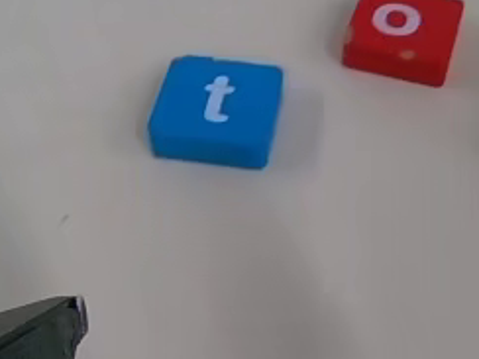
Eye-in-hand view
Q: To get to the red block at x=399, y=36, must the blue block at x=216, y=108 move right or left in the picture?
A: right
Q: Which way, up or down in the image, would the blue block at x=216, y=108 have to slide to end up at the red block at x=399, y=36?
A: up
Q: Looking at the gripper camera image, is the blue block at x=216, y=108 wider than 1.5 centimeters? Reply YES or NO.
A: YES
